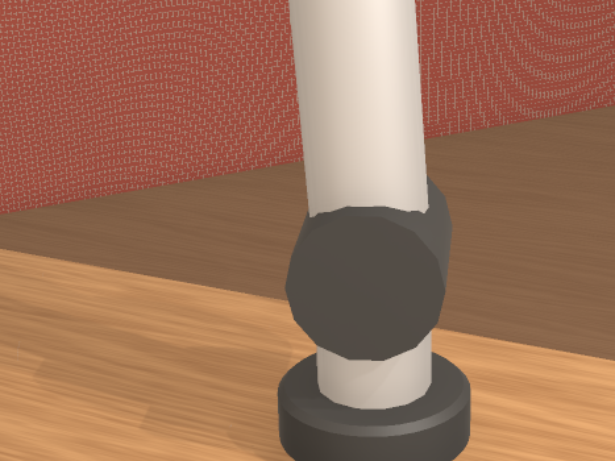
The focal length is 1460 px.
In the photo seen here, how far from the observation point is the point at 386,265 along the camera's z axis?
2.433 feet

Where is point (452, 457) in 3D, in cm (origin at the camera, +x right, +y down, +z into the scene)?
(7.9, 12.4, 79.6)

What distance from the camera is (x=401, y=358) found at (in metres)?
0.781

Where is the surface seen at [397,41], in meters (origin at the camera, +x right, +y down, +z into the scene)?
(0.044, -0.093, 0.721)

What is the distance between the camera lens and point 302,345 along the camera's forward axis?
94.1 centimetres

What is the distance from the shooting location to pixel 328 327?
75.9 cm

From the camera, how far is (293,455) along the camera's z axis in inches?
31.59

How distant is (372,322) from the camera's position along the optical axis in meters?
0.755

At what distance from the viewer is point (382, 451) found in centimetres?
77.2

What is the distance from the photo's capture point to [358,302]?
2.465ft

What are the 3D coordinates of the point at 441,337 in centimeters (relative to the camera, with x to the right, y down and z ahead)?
(8.7, 7.0, 94.6)

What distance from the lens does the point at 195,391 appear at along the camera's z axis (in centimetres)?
88.8
